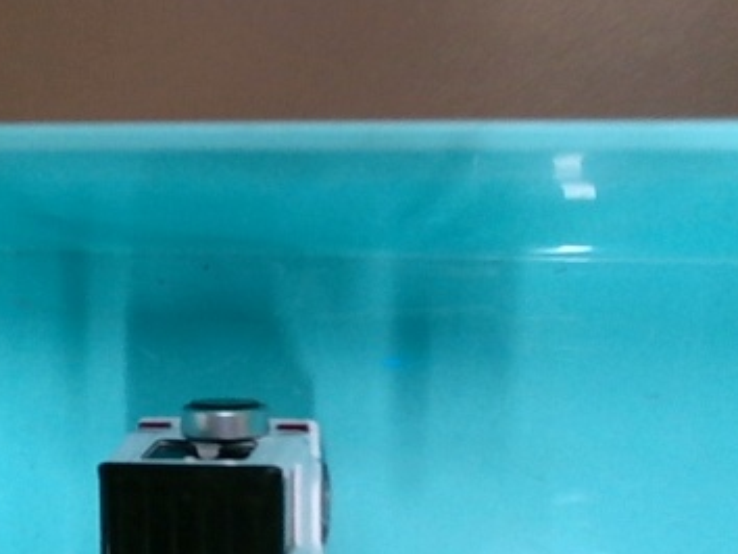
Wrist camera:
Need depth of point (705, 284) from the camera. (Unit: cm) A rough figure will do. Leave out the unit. 22
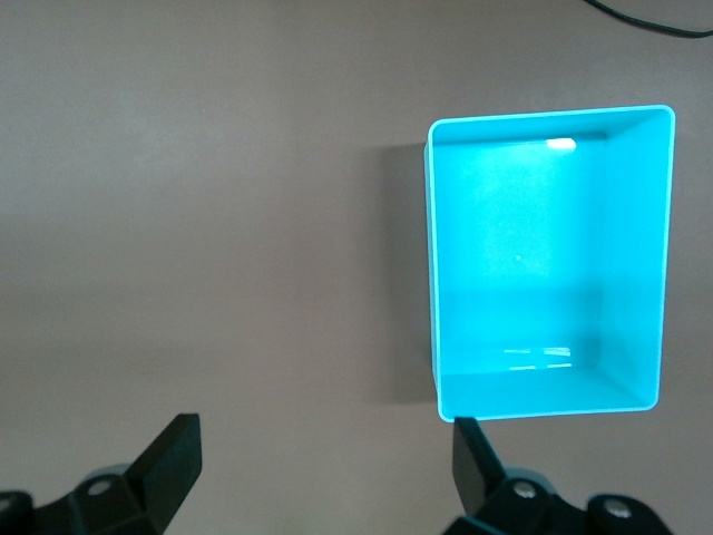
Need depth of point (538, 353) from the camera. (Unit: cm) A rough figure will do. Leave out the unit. 56
